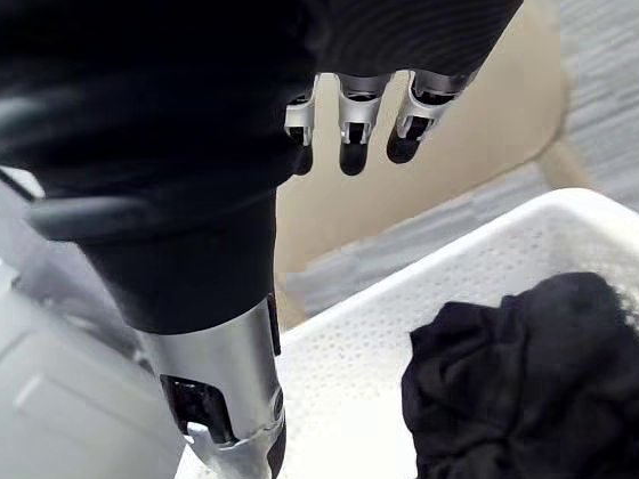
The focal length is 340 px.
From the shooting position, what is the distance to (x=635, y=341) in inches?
8.68

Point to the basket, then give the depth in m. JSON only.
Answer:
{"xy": [362, 372], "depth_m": 0.341}

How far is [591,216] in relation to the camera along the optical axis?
0.24 metres

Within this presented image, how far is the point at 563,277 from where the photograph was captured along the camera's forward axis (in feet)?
0.86

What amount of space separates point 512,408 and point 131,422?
50.4cm

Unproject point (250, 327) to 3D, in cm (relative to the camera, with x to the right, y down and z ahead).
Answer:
(-1.3, 1.7, 6.5)

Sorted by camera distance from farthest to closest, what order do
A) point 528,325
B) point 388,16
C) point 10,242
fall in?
1. point 10,242
2. point 528,325
3. point 388,16

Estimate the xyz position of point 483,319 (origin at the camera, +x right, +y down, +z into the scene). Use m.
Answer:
(0.126, 0.063, 0.278)

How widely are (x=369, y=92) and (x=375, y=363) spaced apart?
26.4cm

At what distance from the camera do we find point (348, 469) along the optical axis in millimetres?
335

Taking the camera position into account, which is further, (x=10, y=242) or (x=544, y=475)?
(x=10, y=242)

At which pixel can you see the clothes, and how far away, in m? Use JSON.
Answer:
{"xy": [532, 396], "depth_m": 0.234}

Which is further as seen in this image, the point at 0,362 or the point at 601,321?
the point at 0,362

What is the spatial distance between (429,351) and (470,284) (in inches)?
2.58

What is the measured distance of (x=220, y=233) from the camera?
0.06 meters

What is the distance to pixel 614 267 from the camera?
0.23 m

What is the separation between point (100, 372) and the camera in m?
0.48

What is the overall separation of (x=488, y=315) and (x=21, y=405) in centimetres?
53.2

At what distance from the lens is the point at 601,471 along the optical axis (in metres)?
0.20
